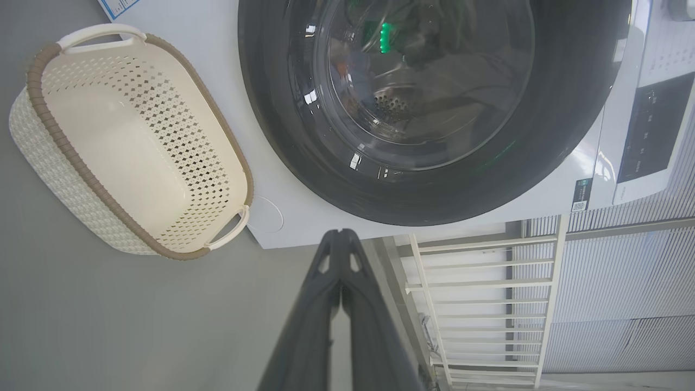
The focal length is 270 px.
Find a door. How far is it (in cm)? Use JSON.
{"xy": [564, 136], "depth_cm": 32.2}
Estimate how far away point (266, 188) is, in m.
0.53
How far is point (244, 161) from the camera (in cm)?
47.1
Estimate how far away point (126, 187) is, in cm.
40.5
